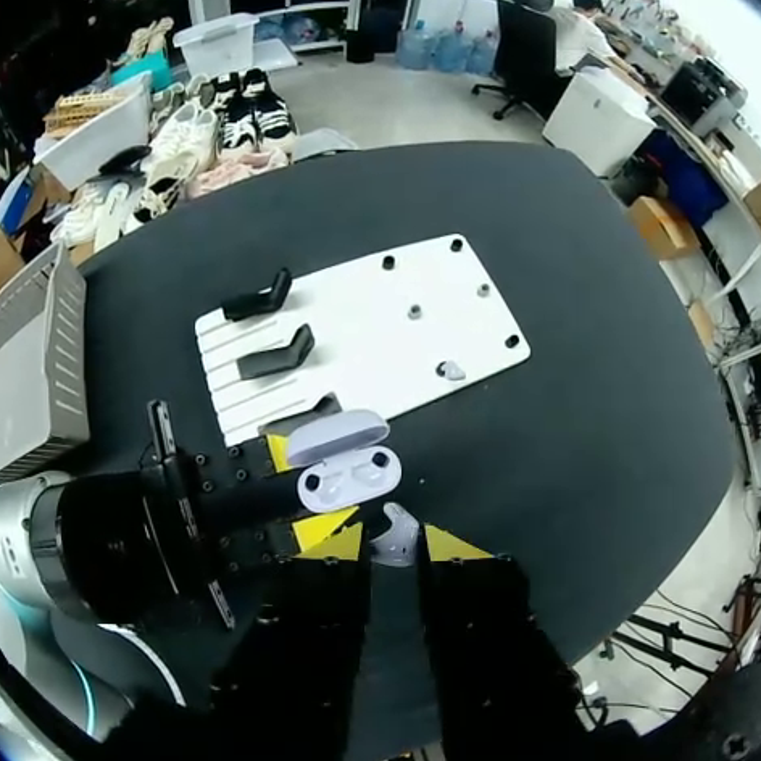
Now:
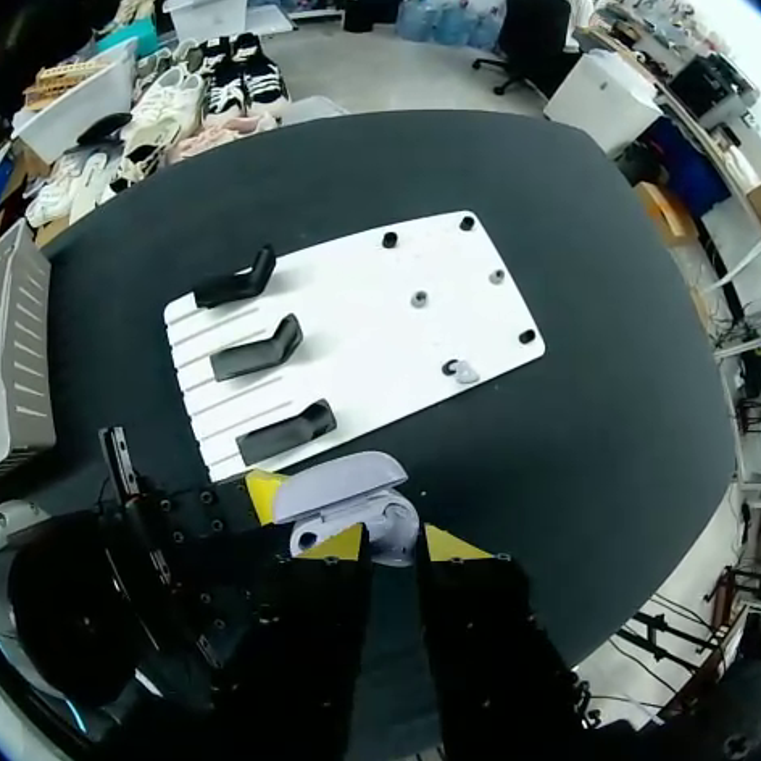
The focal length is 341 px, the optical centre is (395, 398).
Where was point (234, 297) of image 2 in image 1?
[257, 312]
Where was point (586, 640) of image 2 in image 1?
[585, 640]
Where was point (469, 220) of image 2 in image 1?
[459, 242]
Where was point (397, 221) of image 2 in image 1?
[395, 246]
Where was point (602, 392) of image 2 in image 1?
[588, 391]
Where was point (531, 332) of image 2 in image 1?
[515, 337]
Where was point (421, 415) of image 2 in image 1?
[417, 412]
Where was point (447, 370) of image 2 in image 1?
[439, 370]
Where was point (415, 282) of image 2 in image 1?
[410, 298]
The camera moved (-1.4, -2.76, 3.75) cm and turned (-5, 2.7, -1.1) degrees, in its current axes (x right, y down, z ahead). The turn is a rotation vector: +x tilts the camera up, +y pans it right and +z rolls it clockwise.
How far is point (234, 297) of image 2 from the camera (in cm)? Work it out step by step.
Match in image 1: (257, 312)
Lens distortion: too large to triangulate
Depth by eye ≈ 22.9 cm
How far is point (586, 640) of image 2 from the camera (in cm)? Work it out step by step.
Match in image 1: (585, 640)
Lens distortion: too large to triangulate
Depth by eye ≈ 26.7 cm
